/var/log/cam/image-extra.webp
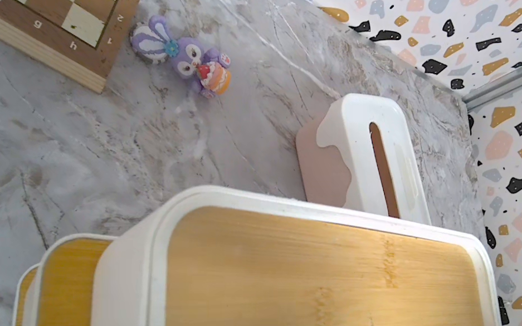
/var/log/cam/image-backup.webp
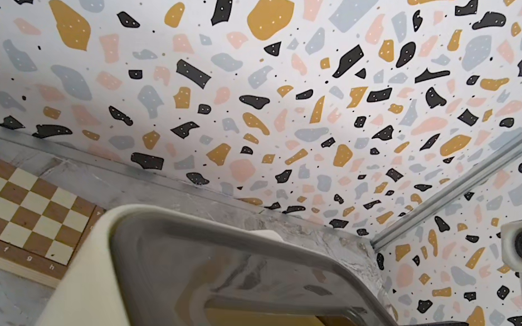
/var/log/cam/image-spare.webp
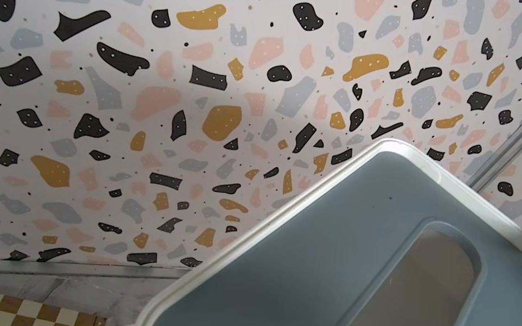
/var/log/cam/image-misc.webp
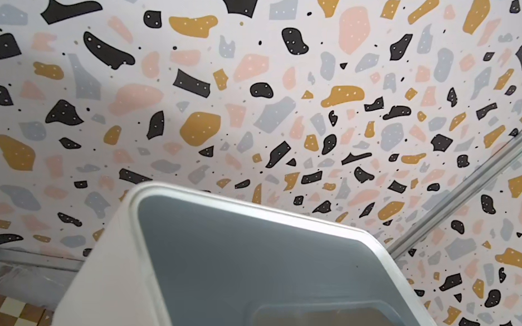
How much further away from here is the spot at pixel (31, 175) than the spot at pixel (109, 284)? Something like 0.471 m.
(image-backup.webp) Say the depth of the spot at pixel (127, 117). Its depth is about 0.631 m.
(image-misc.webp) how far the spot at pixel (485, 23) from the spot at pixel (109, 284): I get 0.678 m.
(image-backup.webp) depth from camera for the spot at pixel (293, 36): Somewhere near 0.570 m.
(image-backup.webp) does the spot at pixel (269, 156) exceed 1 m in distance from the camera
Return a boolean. False
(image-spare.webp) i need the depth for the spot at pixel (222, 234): Around 0.760 m.
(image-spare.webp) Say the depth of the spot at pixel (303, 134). The depth is 0.651 m.
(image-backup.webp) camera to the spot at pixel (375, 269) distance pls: Roughly 0.949 m.
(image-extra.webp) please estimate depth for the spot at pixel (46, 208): Approximately 0.303 m.
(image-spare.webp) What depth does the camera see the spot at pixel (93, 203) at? Maybe 0.626 m.
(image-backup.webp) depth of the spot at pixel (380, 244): About 1.031 m.
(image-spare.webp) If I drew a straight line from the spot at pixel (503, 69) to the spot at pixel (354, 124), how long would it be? Roughly 0.288 m.
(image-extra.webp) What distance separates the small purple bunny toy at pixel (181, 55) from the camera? The depth is 0.389 m.
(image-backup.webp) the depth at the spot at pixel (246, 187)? Approximately 0.798 m.
